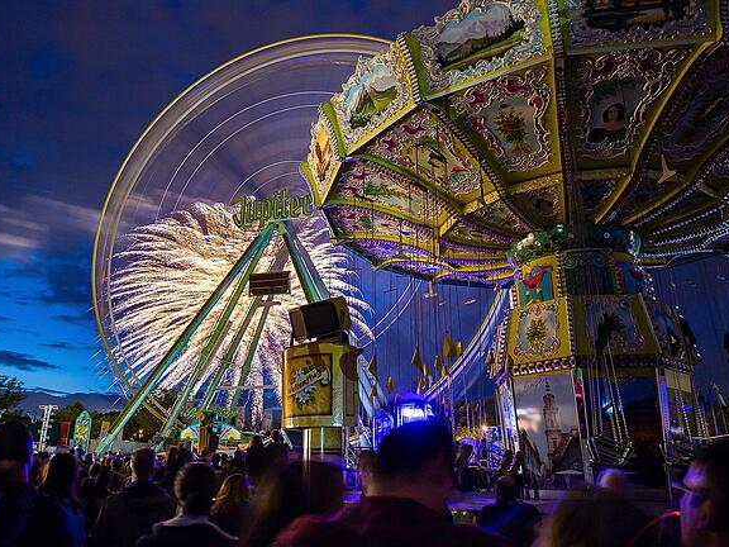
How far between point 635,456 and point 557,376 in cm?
251

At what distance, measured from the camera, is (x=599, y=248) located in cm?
1570

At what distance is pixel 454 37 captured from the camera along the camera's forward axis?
1043cm

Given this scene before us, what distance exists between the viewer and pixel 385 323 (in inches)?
1167

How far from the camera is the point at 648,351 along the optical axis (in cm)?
1435

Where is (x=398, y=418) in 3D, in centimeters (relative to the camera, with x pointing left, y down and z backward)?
(-92, 401, -1554)

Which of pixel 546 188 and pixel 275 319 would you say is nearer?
pixel 546 188

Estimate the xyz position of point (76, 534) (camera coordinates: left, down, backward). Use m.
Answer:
(1.58, 1.43, -3.03)

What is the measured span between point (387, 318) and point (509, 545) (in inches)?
1138

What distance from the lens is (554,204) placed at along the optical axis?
15.1 m

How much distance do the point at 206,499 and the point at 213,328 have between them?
23.1m

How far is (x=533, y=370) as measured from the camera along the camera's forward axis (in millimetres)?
15002

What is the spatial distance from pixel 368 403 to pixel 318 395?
10018mm

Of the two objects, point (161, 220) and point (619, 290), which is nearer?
point (619, 290)

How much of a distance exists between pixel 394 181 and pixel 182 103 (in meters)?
13.5

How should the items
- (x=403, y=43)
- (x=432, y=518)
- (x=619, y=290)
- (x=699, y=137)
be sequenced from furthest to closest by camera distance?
(x=619, y=290)
(x=699, y=137)
(x=403, y=43)
(x=432, y=518)

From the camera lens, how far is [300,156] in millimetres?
25122

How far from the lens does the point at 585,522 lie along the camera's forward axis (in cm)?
176

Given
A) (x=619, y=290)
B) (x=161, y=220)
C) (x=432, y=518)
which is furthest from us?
(x=161, y=220)

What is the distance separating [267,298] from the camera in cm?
2491

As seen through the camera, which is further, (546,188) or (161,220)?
(161,220)

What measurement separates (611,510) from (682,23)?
10.2 metres

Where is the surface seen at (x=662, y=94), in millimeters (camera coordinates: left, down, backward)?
(-5875, -3537, -11216)
